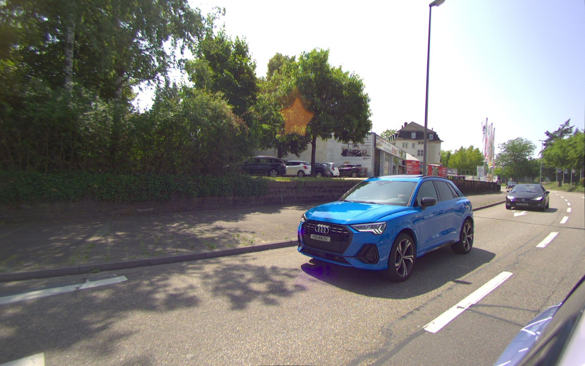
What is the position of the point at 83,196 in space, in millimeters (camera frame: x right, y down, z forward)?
(-6302, 508, 9297)

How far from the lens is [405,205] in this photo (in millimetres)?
4877

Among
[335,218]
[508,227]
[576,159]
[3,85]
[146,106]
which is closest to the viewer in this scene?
[335,218]

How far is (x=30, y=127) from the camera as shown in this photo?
8541 millimetres

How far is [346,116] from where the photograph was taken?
52.3 ft

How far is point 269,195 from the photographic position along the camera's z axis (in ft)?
44.9

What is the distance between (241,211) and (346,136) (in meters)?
11.6

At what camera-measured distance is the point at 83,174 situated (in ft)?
30.5

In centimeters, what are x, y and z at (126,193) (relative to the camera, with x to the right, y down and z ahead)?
(-535, 45, 999)

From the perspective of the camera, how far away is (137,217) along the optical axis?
31.6 feet

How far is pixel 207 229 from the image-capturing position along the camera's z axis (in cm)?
793

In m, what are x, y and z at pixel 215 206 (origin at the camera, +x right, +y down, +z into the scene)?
(-2.89, 1.02, 12.02)

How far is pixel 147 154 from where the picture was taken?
10.2 metres

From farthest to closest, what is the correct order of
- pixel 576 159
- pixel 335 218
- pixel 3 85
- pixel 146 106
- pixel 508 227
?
pixel 576 159, pixel 146 106, pixel 508 227, pixel 3 85, pixel 335 218

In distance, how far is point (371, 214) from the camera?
4.47 m

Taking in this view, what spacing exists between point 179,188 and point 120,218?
2.20 meters

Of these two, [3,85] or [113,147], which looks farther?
[113,147]

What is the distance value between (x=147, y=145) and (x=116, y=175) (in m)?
1.34

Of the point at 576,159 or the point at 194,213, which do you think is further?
the point at 576,159

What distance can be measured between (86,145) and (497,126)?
44408mm

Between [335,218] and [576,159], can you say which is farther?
[576,159]

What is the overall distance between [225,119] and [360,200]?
7.62 m

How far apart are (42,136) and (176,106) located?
3.94m
